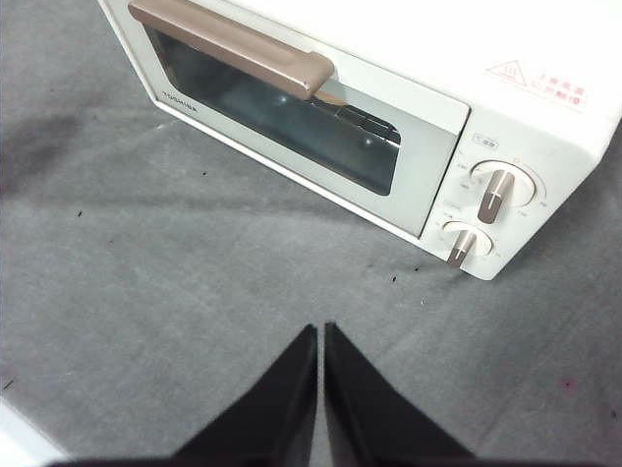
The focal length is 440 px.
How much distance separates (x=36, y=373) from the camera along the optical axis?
371 millimetres

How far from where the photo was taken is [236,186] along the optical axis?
442 millimetres

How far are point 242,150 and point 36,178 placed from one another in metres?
0.211

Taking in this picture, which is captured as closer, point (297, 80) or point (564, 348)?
point (297, 80)

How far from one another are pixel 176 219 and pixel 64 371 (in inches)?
6.20

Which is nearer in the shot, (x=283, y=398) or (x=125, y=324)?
(x=283, y=398)

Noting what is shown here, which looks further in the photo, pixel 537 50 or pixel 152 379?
pixel 152 379

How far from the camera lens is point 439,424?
341 mm

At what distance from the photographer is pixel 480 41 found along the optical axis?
22.9 centimetres

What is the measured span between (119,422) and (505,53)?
14.52 inches

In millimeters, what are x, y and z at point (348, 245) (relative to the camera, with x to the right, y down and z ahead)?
(35, 11, 409)

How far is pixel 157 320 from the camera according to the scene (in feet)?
1.269

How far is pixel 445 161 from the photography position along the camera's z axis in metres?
0.269

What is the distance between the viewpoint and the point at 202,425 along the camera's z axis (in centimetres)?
34.9

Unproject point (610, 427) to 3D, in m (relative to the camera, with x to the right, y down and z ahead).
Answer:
(0.229, 0.148, 0.334)

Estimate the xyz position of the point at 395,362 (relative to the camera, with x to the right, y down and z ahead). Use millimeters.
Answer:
(69, 105, 362)

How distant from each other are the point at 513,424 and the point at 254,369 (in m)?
0.205

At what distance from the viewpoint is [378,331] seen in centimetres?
37.4

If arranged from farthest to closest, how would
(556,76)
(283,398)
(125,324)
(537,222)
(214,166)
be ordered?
(214,166), (125,324), (537,222), (556,76), (283,398)

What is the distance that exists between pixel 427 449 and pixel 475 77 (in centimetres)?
19.9

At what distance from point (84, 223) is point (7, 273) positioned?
79 millimetres

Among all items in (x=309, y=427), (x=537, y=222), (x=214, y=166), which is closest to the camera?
(x=309, y=427)

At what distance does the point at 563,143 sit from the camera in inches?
8.17
